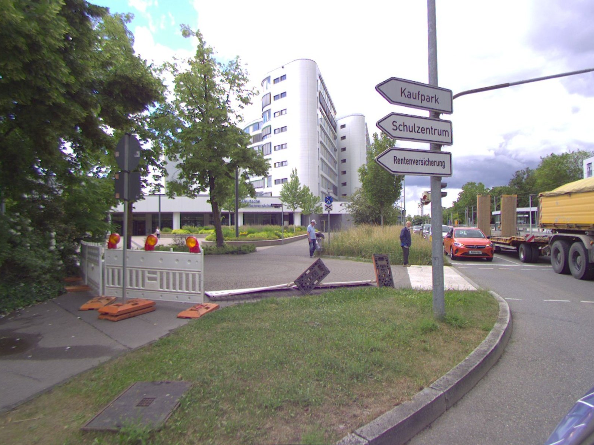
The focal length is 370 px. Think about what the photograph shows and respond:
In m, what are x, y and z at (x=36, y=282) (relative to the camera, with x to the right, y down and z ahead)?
(-5.42, 1.21, 7.64)

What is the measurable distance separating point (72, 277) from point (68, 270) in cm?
55

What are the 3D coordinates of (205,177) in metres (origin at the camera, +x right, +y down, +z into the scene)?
(-5.58, -2.63, 22.46)

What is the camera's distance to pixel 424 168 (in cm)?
520

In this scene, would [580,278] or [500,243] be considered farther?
[500,243]

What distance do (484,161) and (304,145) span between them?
213ft

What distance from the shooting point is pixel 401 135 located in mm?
5011

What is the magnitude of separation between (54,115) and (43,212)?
403cm

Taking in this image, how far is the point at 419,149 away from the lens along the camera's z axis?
5194 mm

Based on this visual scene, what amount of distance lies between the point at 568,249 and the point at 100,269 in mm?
13242

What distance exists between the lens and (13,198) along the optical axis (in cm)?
1199

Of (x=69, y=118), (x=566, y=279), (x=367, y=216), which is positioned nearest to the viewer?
(x=69, y=118)

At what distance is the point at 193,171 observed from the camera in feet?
71.3

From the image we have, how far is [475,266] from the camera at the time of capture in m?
13.7

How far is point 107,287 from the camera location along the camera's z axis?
891cm

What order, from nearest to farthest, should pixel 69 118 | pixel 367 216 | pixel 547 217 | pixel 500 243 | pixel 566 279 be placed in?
pixel 69 118
pixel 566 279
pixel 547 217
pixel 500 243
pixel 367 216

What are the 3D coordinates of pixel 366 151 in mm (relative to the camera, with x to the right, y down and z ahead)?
(4522, -4477, 23958)

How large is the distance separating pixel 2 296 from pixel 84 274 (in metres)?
4.01

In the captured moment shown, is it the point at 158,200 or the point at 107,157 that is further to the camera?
the point at 158,200

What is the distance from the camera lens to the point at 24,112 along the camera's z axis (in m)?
7.89

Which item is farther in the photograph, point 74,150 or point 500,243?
point 500,243

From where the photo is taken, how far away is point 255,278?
10399 mm

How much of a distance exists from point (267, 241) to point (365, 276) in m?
16.1
